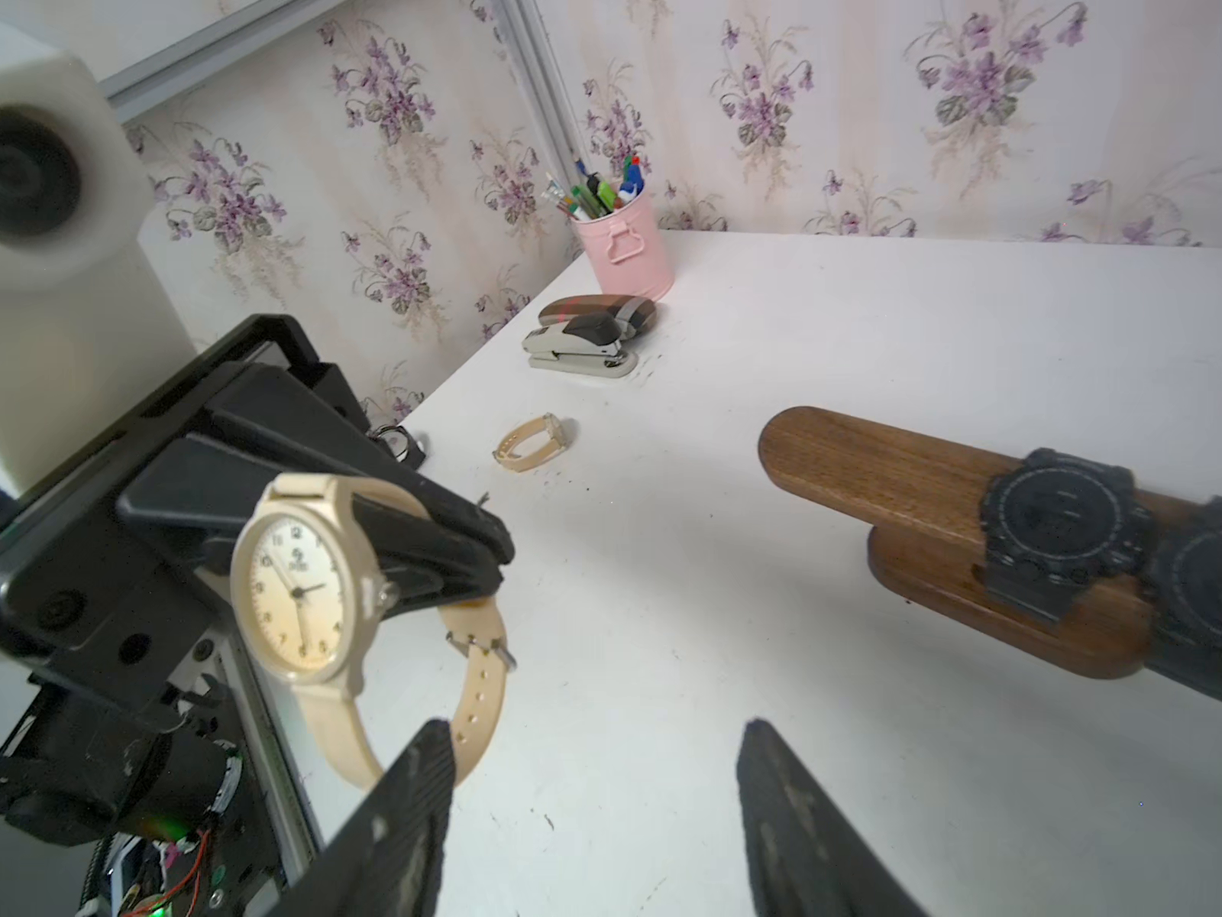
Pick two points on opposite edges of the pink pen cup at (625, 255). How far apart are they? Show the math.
True size: about 8.5 cm
Opposite edges: (593, 269), (662, 240)
Size in the image = sqrt((662 - 593)^2 + (269 - 240)^2) = 75 px
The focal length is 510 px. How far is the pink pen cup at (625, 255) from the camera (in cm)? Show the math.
Distance = focal length * true size / size in the image = 510 * 8.5 / 75 = 57.8 cm
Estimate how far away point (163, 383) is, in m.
0.140
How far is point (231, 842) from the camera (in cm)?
36.6
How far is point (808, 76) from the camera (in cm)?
52.8
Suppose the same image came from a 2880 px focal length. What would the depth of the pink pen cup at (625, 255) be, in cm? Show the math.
Distance = focal length * true size / size in the image = 2880 * 8.5 / 75 = 326.4 cm
